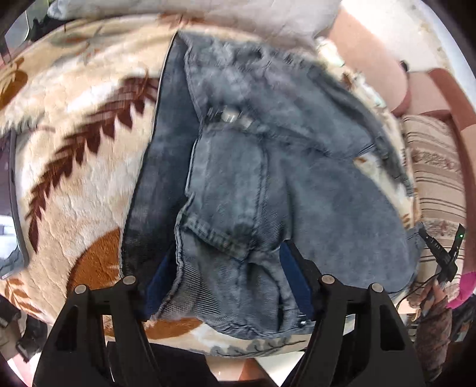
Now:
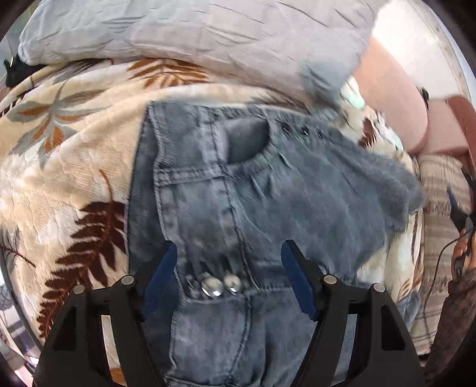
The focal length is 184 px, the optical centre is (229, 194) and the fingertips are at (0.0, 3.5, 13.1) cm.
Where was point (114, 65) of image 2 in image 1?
[143, 16]
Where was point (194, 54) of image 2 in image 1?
[206, 11]
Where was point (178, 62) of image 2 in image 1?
[192, 18]
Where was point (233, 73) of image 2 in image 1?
[233, 24]
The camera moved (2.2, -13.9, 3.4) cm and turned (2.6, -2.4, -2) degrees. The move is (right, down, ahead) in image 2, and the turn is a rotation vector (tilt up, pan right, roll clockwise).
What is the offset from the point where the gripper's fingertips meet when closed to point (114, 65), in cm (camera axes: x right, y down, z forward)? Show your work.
Match in image 1: (143, 16)
Lens distortion: too large to triangulate
Depth ≈ 16.6 cm
Right of the camera ≈ -15.8 cm
Down from the camera ≈ -17.8 cm
Offset = (right, down, depth) - fingertips = (-15.8, -17.8, 16.6) - (0.0, 3.5, 13.1) = (-15.8, -21.3, 3.5) cm
Would closing now pinch that exact spot? no
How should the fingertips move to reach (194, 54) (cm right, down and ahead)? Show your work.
Match in image 1: (206, 11)
Lens distortion: too large to triangulate
Depth ≈ 17.3 cm
Right of the camera ≈ -4.3 cm
Down from the camera ≈ -17.1 cm
Offset = (right, down, depth) - fingertips = (-4.3, -17.1, 17.3) - (0.0, 3.5, 13.1) = (-4.3, -20.6, 4.2) cm
Would closing now pinch that exact spot? no
